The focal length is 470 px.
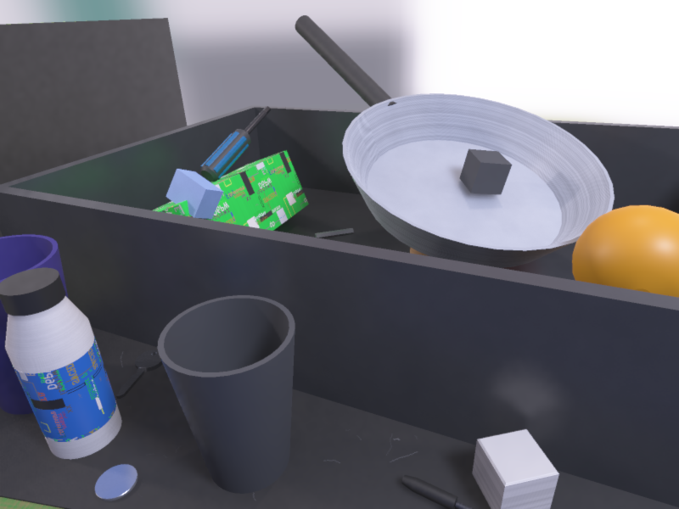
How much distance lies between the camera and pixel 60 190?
1.459 ft

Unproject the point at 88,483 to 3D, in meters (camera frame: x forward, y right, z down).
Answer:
(0.277, -0.147, 0.134)

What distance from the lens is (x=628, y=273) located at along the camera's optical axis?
0.292m

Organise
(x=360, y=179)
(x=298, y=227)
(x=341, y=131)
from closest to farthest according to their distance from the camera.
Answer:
(x=360, y=179) < (x=298, y=227) < (x=341, y=131)

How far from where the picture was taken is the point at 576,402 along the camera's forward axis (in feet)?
0.822

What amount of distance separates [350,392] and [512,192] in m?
0.264

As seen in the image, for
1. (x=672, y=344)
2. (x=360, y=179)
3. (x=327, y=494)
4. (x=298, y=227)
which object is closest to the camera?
(x=672, y=344)

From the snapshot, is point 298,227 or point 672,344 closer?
point 672,344

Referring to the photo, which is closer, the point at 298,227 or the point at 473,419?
the point at 473,419

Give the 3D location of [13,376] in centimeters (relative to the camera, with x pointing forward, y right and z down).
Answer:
(30.9, -21.3, 8.0)

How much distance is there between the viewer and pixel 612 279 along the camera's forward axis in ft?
0.982

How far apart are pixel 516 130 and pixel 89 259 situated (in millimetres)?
428

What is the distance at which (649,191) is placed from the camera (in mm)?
537

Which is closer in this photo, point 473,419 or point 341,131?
point 473,419

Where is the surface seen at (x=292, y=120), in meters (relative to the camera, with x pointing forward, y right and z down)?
(0.686, -0.068, -0.195)

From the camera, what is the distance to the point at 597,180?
428mm

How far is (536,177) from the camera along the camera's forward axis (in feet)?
1.589

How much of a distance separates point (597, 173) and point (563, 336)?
0.258 m

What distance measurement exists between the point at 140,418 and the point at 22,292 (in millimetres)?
121

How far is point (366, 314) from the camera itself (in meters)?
0.284

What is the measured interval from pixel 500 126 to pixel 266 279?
1.101ft

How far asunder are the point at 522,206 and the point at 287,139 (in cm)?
37.9

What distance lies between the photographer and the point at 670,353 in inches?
8.62
